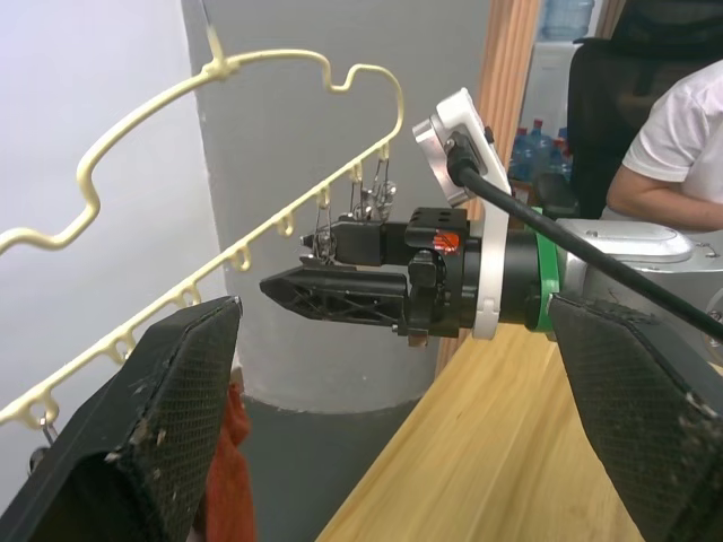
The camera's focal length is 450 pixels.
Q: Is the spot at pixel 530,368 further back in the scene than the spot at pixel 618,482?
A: Yes.
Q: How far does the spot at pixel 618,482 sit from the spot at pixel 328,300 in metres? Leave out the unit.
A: 0.148
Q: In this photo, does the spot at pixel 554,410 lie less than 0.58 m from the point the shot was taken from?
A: Yes.
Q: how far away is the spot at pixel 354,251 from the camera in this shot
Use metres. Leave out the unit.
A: 0.225
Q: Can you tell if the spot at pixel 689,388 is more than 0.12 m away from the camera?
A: No.
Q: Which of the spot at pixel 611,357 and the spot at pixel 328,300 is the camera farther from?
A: spot at pixel 328,300
